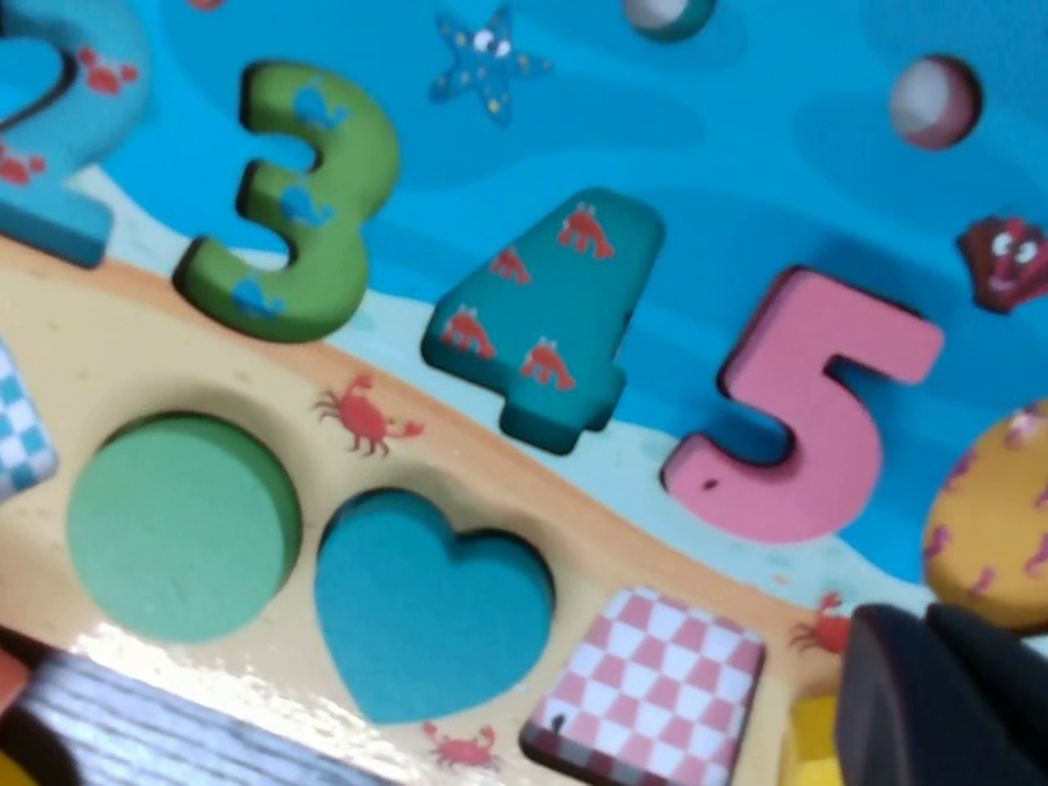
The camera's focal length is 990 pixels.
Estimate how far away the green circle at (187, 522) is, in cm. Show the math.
Physical span ≈ 3.5 cm
Edges: (102, 608), (263, 447)
Span in pixels = √((263 - 102)² + (608 - 447)²) = 228 px
Depth = focal length × physical span / span in pixels = 990 × 3.5 / 228 = 15.2 cm
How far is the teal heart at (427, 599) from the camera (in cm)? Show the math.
Physical span ≈ 3.5 cm
Edges: (322, 622), (548, 574)
Span in pixels = √((548 - 322)² + (622 - 574)²) = 231 px
Depth = focal length × physical span / span in pixels = 990 × 3.5 / 231 = 15.0 cm
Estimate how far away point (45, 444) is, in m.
0.15
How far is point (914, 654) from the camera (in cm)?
9.8
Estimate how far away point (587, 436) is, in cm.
14.6
